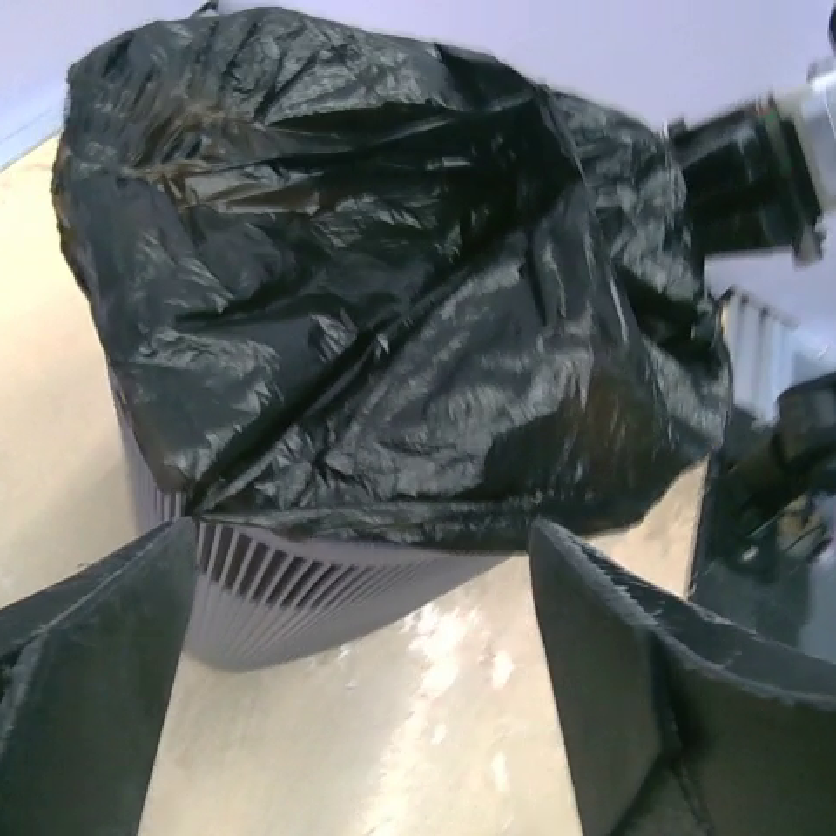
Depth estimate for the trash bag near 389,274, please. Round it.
approx. 10 inches
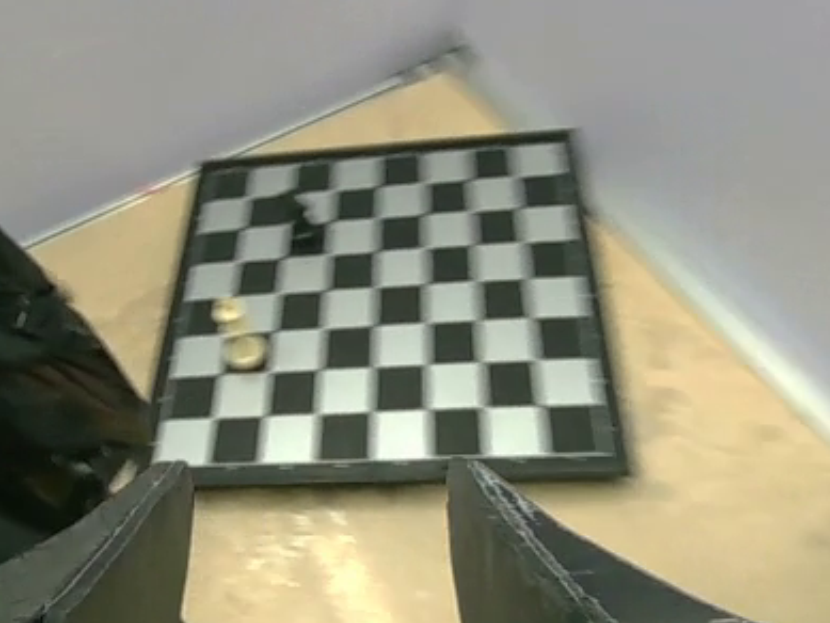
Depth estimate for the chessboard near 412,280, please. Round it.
approx. 24 inches
